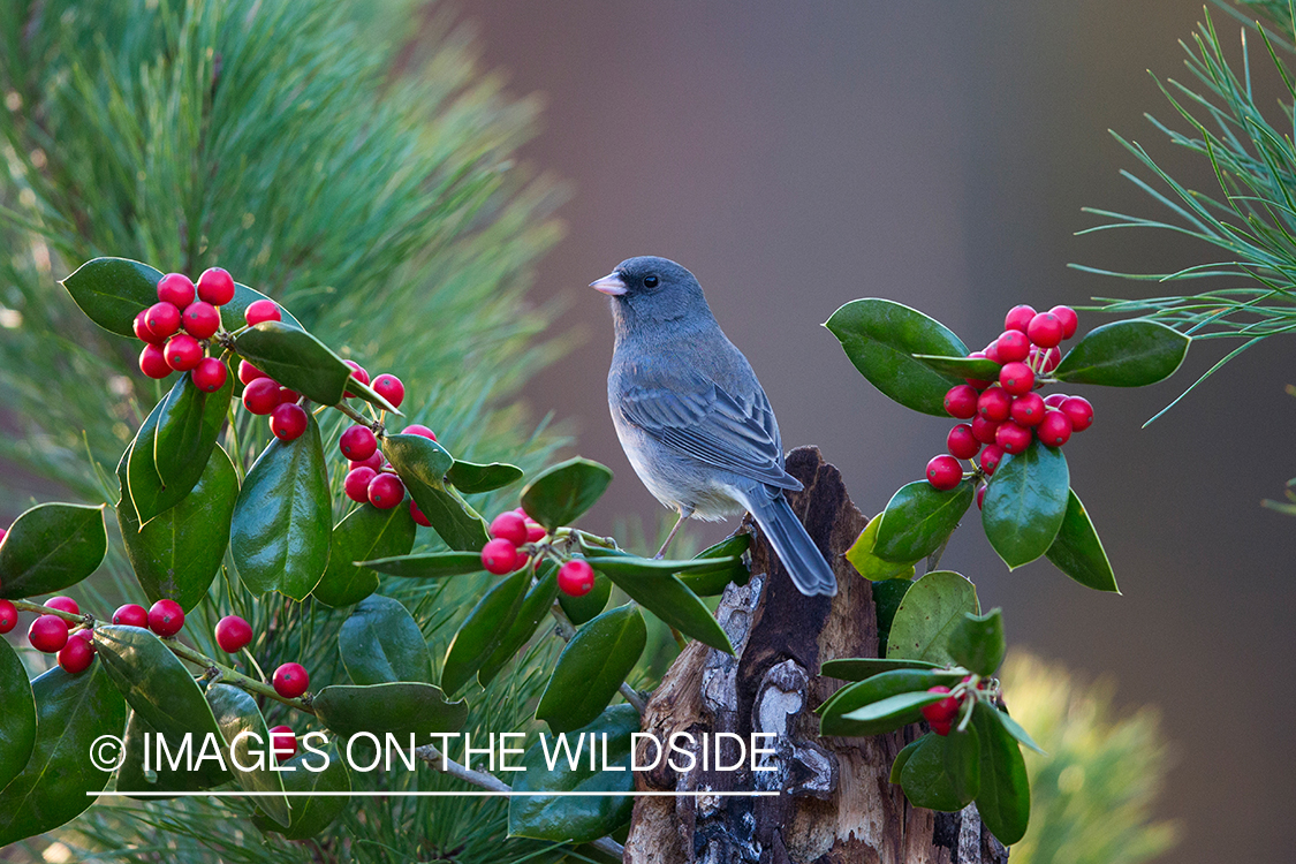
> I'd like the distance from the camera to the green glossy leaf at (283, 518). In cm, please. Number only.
48.8
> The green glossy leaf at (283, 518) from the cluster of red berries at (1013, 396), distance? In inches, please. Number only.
10.3
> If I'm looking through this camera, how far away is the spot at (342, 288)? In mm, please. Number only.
748
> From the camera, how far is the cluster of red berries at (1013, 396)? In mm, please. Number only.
499
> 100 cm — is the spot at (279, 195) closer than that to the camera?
Yes
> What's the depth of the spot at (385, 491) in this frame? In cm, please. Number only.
51.9
